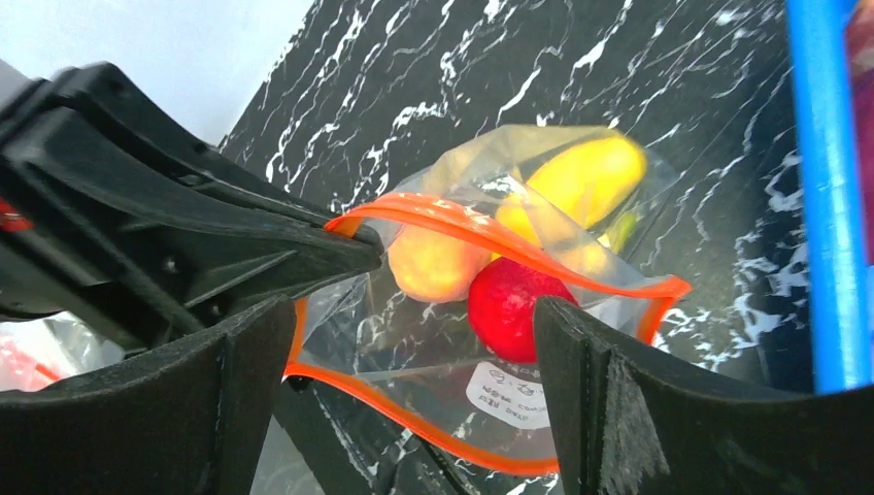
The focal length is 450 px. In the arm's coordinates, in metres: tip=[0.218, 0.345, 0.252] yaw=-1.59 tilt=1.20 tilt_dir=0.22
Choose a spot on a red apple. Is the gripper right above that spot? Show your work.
Red apple: at (508, 286)
Going straight down, the gripper lands at: (578, 338)
Error right in the image ≈ -0.020 m
Error up in the image ≈ 0.030 m
Image right, in the arm's axes = (cos(yaw), sin(yaw)) = (cos(-1.59), sin(-1.59)) = (-0.019, -1.000)
Image up, in the arm's axes = (-sin(yaw), cos(yaw)) = (1.000, -0.019)
Move = error right * image right + error up * image up = -0.020 * (-0.019, -1.000) + 0.030 * (1.000, -0.019) = (0.030, 0.019) m
Goal = tip + move = (0.218, 0.345) + (0.030, 0.019) = (0.248, 0.364) m
Length of the move = sqrt(0.030^2 + 0.019^2) = 0.036 m
Lined up (within 0.02 m)? 0.036 >= 0.02, so no
